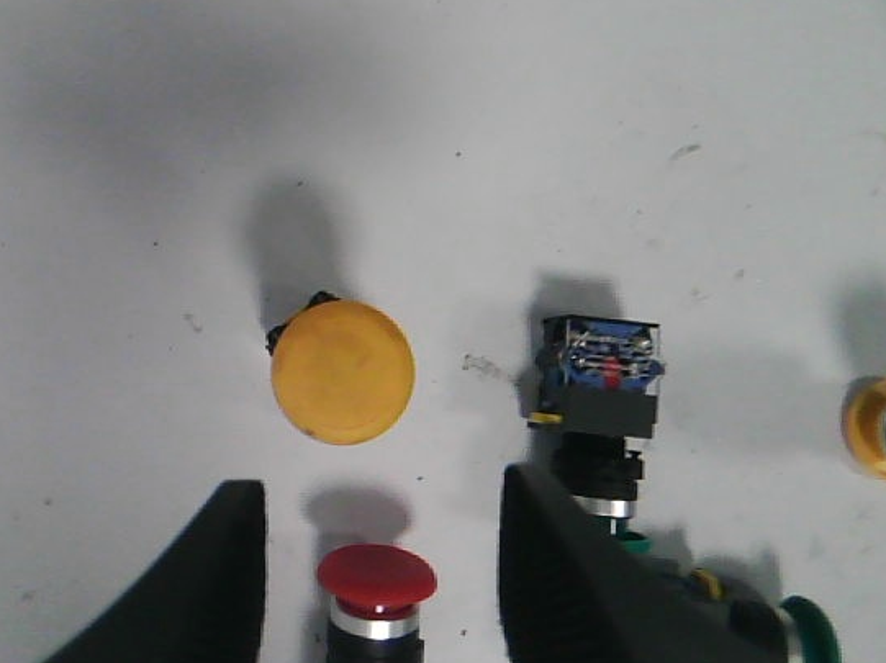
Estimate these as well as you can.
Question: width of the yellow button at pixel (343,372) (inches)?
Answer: 1.6 inches

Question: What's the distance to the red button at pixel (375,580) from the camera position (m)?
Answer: 0.257 meters

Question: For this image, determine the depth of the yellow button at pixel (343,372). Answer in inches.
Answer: 8.3 inches

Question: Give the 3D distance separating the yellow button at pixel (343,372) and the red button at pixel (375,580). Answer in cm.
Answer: 8.6 centimeters

